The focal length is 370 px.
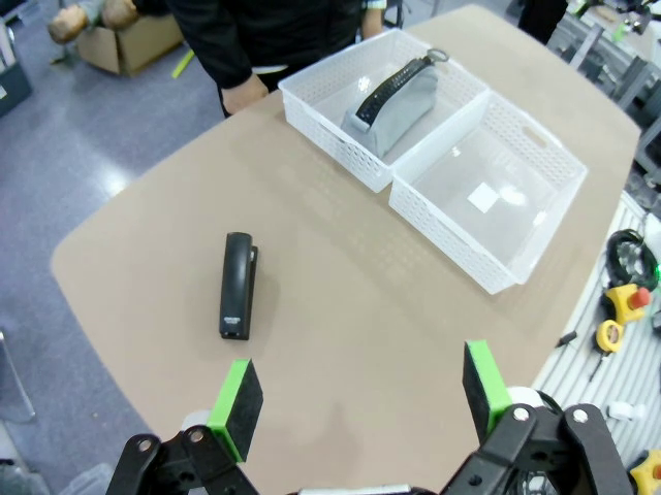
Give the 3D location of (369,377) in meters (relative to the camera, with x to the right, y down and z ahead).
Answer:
(0.043, 0.144, 0.416)

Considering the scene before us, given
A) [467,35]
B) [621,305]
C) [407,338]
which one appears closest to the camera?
[407,338]

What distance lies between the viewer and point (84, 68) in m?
1.914

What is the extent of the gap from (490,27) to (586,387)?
892mm

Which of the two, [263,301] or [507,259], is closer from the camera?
[263,301]

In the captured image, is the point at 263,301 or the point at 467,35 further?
the point at 467,35

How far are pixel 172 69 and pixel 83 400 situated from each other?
182.5 cm

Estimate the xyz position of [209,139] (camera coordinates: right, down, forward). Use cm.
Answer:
(-18.9, -17.5, 54.0)

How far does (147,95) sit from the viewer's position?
180.3 centimetres

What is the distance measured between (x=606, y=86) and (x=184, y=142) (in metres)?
2.965

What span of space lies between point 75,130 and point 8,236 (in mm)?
700

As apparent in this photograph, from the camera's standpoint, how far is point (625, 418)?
508mm

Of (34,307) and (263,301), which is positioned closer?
(263,301)

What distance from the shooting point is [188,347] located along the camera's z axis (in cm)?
40.9

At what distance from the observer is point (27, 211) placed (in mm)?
1442

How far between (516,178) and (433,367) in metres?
0.353

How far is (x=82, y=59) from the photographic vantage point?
6.428 ft

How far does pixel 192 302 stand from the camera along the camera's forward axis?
17.02 inches

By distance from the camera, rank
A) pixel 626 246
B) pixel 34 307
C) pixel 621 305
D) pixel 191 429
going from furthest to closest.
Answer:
pixel 34 307 → pixel 626 246 → pixel 621 305 → pixel 191 429

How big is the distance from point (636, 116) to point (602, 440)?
281.1 cm

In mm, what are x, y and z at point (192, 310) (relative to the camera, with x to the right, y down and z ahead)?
(-167, 69, 428)

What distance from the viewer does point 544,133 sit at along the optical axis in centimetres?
52.9

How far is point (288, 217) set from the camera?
1.624ft
